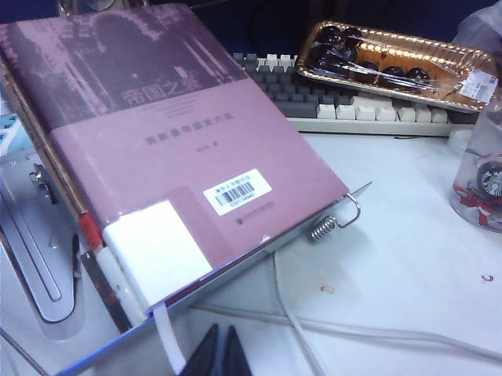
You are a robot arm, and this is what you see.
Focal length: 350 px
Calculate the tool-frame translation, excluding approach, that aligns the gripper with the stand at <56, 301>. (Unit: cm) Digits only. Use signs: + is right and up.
[-12.5, -10.2]
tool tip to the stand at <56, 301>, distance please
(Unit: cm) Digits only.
19.3
